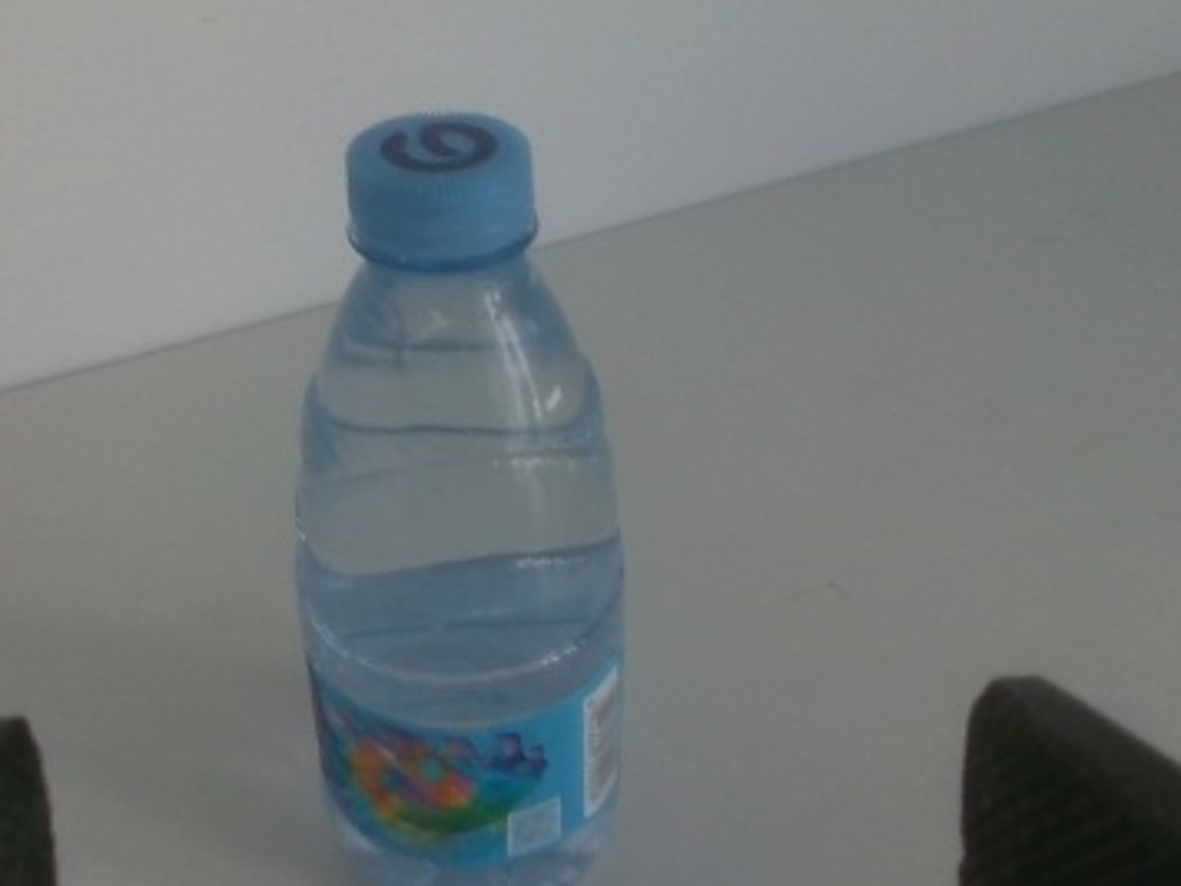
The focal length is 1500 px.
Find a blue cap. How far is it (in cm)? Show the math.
Position in the image: (442, 164)
Edge pixels: (351, 196), (533, 187)
Span in the image = sqrt((533 - 351)^2 + (196 - 187)^2) = 182 px
True span ≈ 2.9 cm
Distance from the camera = focal length * true span / span in the image = 1500 * 2.9 / 182 = 23.9 cm
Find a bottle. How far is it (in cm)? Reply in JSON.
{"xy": [502, 784], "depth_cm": 28.7}
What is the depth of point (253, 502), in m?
0.44
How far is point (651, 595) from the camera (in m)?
0.40
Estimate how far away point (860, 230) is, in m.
0.58
